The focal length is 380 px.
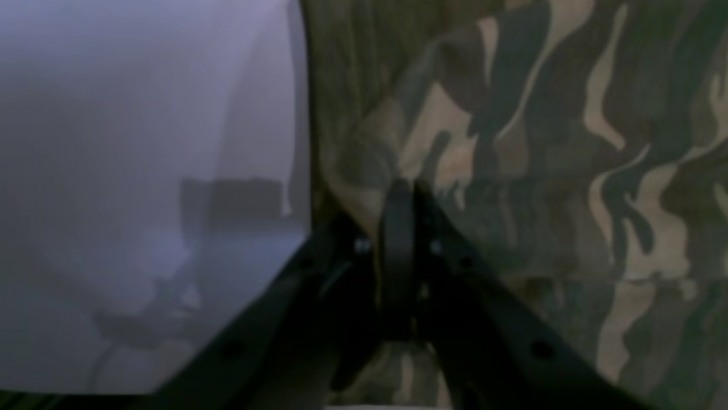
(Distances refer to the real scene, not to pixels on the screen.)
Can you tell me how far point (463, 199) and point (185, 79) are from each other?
12.4 centimetres

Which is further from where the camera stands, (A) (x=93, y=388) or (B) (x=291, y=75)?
(A) (x=93, y=388)

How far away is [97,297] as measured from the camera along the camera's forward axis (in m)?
0.202

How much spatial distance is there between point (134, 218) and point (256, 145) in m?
0.072

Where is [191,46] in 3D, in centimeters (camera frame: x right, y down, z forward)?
(-6.9, -6.3, 16.0)

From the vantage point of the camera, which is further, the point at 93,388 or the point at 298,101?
the point at 93,388

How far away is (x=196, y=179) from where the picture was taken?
0.575ft

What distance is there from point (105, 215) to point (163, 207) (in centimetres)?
3.1

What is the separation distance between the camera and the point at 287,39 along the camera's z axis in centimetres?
15.3

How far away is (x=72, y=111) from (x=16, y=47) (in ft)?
0.108

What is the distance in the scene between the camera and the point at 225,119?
0.166m

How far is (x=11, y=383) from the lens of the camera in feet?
0.753

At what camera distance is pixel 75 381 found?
221 millimetres

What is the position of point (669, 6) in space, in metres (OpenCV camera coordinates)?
(0.110, -0.072, 0.131)

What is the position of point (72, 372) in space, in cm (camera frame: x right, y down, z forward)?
(-16.4, 9.5, 21.9)

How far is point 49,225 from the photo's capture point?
0.195 meters

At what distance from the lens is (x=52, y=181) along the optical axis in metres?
0.188

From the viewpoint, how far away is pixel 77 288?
0.663ft

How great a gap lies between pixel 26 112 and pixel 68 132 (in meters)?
0.021

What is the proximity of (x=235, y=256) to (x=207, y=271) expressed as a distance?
18mm

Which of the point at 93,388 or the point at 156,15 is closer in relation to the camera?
the point at 156,15
